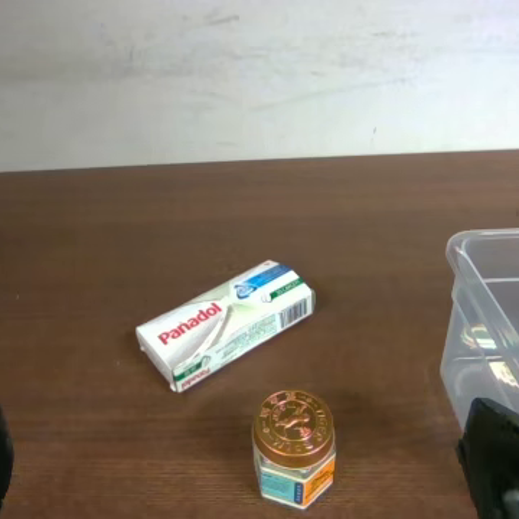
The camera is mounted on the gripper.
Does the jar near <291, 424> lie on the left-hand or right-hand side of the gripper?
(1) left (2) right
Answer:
2
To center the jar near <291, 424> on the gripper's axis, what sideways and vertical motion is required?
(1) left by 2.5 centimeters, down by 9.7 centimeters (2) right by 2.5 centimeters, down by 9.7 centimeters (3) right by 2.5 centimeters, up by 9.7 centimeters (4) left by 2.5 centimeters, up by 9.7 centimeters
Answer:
2
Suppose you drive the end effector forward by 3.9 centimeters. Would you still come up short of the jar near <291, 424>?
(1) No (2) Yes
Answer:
2
